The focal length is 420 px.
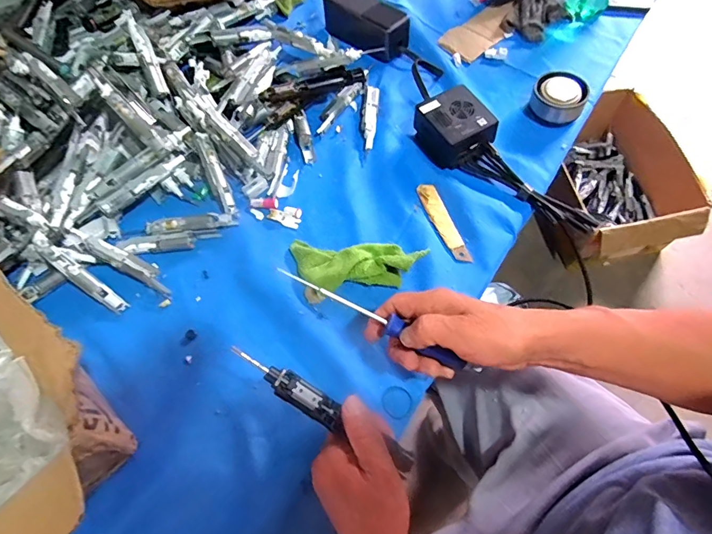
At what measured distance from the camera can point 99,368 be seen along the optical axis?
0.431 m

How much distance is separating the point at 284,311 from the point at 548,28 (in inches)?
22.20

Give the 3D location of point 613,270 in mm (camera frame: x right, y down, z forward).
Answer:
(689, 11, 1073)

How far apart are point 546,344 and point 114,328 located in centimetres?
42.0

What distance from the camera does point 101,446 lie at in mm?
343

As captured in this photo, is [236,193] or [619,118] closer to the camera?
[236,193]

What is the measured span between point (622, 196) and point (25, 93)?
127.4cm

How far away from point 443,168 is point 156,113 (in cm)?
36.3

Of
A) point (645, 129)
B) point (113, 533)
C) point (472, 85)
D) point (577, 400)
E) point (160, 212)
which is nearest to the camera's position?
point (113, 533)

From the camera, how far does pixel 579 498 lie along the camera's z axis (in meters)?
0.399

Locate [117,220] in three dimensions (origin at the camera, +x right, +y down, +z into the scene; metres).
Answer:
(-0.276, -0.054, 0.506)

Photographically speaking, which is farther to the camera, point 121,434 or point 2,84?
point 2,84

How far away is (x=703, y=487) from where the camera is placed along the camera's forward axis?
0.329 meters

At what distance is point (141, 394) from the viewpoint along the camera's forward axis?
16.36 inches

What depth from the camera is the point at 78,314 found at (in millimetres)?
458

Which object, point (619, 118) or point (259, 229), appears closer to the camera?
point (259, 229)

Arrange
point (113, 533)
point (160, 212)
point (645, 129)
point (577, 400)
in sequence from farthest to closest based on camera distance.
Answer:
point (645, 129) → point (160, 212) → point (577, 400) → point (113, 533)

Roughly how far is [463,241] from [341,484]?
0.278m

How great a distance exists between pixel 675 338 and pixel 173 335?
1.502 ft

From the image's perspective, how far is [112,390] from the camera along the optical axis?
0.420 m

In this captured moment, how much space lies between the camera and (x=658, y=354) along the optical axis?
310 millimetres

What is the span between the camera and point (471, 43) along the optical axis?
24.04 inches

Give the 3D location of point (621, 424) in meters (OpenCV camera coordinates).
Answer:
(0.293, 0.173, 0.441)
